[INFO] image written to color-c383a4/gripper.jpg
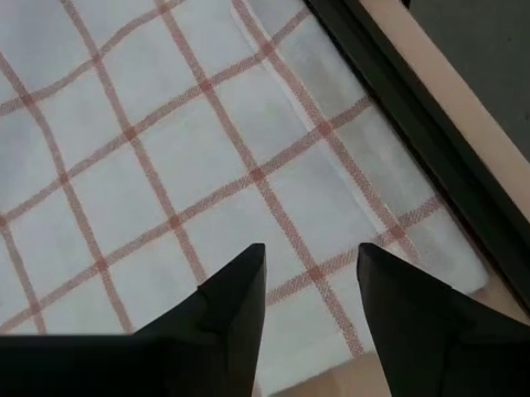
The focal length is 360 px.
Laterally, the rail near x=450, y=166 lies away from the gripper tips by 7.6 cm right.
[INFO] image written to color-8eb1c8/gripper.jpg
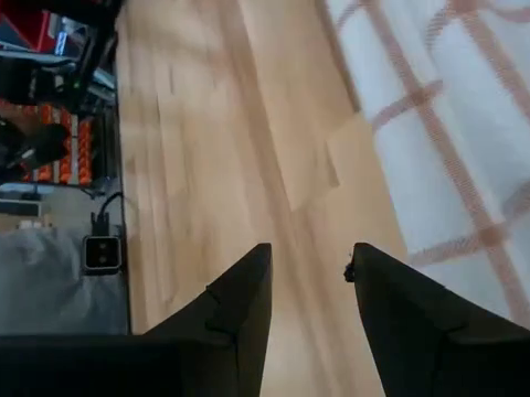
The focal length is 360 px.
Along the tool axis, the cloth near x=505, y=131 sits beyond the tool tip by 4.0 cm.
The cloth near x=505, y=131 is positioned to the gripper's right.
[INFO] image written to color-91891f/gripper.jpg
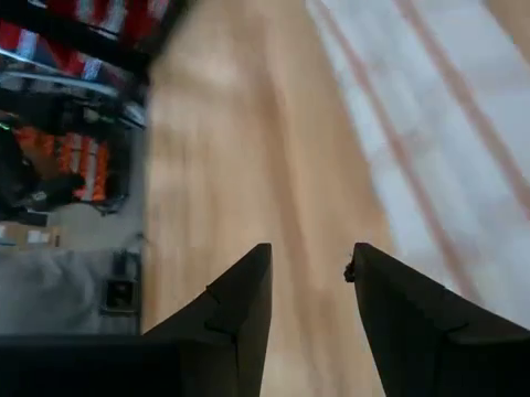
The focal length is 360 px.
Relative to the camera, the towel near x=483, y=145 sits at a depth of 18.7 cm.
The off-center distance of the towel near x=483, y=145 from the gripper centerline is 9.6 cm right.
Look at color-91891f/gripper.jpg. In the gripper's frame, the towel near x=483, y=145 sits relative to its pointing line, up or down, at 1.7 cm up.
